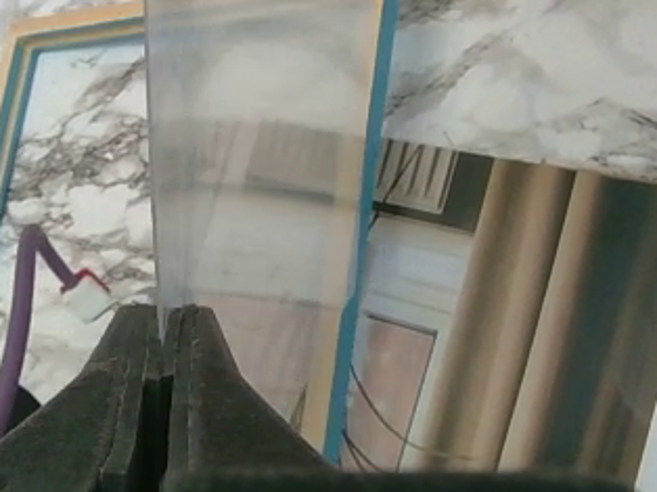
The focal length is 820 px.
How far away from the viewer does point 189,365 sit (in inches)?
4.30

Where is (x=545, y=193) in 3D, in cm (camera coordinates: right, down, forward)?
(11.9, -3.0, 47.9)

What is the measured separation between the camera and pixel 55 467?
0.08 m

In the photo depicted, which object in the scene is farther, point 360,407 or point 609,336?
point 360,407

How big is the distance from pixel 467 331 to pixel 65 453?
1.347ft

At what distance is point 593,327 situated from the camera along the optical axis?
45.5 centimetres

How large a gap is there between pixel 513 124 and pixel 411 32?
0.09 metres

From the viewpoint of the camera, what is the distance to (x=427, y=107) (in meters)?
0.52

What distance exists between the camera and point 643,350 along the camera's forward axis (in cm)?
44.4

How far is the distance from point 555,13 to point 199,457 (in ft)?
1.56

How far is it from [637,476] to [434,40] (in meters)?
0.27

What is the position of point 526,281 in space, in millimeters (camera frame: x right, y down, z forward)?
(106, 19, 471)

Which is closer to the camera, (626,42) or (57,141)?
(626,42)

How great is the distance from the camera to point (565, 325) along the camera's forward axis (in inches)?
18.10

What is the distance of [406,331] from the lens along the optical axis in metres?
0.49

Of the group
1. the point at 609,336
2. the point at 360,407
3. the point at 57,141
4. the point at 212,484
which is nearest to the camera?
the point at 212,484

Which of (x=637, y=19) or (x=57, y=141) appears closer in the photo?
(x=637, y=19)

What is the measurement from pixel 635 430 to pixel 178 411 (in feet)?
1.28

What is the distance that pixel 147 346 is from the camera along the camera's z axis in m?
0.12

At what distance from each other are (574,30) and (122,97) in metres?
0.32

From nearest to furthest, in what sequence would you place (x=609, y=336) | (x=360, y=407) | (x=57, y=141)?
(x=609, y=336) → (x=360, y=407) → (x=57, y=141)

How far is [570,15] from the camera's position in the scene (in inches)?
19.69

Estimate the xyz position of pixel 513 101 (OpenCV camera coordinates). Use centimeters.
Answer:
(10.7, -8.5, 50.0)
